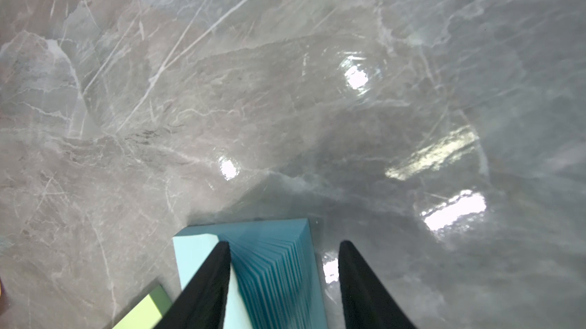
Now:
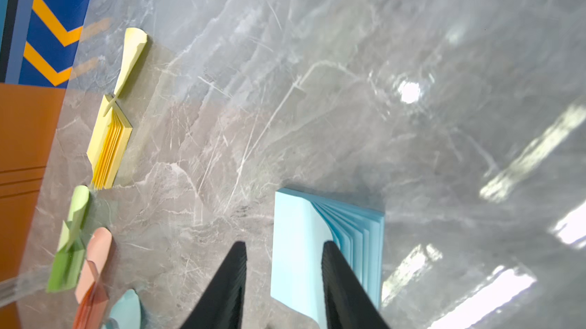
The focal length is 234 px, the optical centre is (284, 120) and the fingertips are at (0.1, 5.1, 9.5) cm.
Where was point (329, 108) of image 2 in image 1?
[308, 32]
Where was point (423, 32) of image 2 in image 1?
out of view
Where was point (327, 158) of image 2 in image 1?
[283, 100]
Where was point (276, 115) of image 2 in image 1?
[229, 17]
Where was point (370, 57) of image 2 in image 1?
out of view
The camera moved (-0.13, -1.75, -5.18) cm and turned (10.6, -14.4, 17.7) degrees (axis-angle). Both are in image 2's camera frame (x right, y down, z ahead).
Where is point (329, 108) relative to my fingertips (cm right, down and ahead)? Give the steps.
In image 1: (308, 32)
Lens distortion: small
With the camera's turn undone = (308, 32) rotated by (-10.6, 14.4, -17.7) degrees = (345, 64)
Disparity in y = 64 − 108 = -44 px
Pixels from centre = 64 − 120 = -56 px
Depth = (focal length × move down − pixels from centre × move ahead) / disparity = (234 × (-1.75) − (-56) × (-5.18)) / (-44) = (-409.5 − 290.08) / (-44) = -699.58 / (-44) = 15.9 cm
Right of the camera = (x − centre x) × depth / focal length = (329 − 284) × 15.9 / 234 = 3.1 cm
Down from the camera = (y − centre y) × depth / focal length = (108 − 120) × 15.9 / 234 = -0.8 cm
Offset = (right, down, depth) − fingertips = (3.1, -0.8, 15.9) − (0.1, 5.1, 9.5) = (3.0, -5.9, 6.4) cm
Between the fingers? no
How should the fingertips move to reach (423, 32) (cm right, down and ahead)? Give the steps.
In image 1: out of view, so can't triangulate
Depth ≈ 13.9 cm
Right of the camera ≈ 8.3 cm
Down from the camera ≈ -4.9 cm
Offset = (right, down, depth) − fingertips = (8.3, -4.9, 13.9) − (0.1, 5.1, 9.5) = (8.2, -10.0, 4.4) cm
Between the fingers? no
